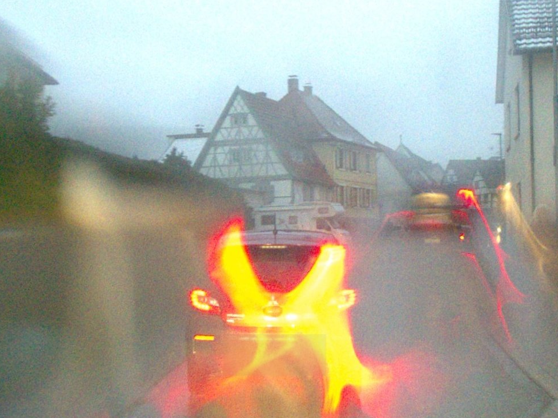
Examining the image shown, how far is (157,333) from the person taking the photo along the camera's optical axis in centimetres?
767

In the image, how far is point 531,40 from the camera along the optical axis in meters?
25.6

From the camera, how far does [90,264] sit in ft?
71.3

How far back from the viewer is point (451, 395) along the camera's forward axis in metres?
8.43

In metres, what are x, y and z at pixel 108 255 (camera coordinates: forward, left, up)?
(22.76, 4.22, -1.09)

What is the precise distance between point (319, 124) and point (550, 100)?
46680 millimetres

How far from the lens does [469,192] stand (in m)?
53.9

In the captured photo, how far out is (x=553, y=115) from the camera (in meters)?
25.4

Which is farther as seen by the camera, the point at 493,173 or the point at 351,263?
the point at 493,173

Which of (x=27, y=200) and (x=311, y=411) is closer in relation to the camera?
(x=311, y=411)

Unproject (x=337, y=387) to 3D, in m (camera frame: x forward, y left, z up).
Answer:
(7.63, -0.48, -1.41)

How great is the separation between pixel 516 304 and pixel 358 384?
10089 mm

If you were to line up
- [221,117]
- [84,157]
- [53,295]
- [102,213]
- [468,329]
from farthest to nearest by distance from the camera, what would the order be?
1. [221,117]
2. [102,213]
3. [84,157]
4. [53,295]
5. [468,329]

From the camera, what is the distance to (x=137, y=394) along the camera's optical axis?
25.6 ft

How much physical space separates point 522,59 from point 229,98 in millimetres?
41507

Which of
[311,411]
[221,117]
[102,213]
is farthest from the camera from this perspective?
[221,117]

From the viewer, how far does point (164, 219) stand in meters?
26.8

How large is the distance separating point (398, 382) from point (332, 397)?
1589 millimetres

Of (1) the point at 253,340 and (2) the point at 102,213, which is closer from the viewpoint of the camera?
(1) the point at 253,340

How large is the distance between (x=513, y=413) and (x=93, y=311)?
11.4 meters

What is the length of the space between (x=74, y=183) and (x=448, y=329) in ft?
31.8

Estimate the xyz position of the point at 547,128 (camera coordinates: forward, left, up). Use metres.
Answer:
(25.38, -7.36, 2.10)

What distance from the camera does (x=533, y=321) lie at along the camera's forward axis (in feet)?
46.4
